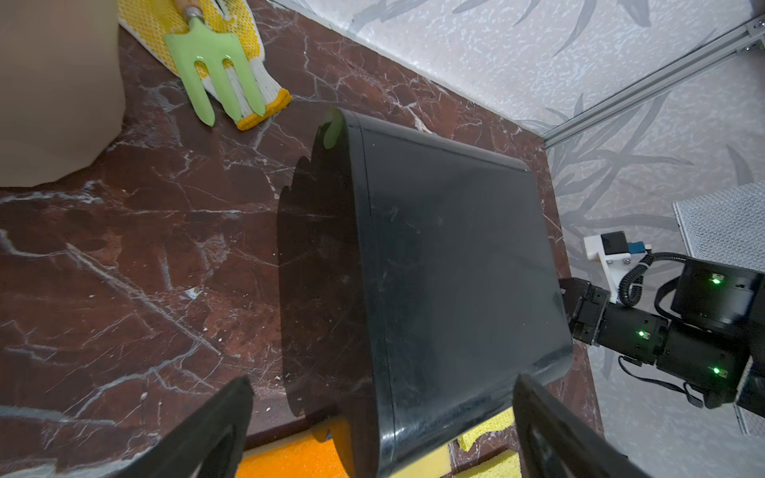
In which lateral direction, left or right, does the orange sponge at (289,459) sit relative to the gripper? left
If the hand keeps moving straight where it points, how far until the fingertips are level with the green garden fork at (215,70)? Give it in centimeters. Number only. 26.6
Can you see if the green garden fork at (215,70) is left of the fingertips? yes
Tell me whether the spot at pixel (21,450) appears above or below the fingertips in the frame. below
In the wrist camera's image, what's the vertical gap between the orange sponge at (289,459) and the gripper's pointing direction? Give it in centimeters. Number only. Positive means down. 18.4
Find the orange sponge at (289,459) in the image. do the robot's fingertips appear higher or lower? higher
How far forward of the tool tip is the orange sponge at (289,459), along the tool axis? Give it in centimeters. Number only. 6.7
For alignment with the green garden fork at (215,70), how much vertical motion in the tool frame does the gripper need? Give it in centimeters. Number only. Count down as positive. -10.8
